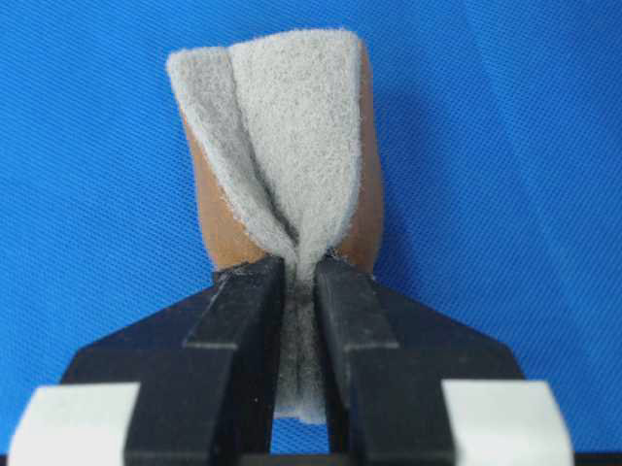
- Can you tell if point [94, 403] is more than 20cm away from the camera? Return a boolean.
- false
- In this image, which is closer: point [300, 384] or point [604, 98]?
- It looks like point [300, 384] is nearer.
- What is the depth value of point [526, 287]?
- Around 19cm.
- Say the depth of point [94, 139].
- Maybe 20cm.
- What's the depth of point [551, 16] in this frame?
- 21cm or so.
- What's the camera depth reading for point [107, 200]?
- Estimated at 20cm.
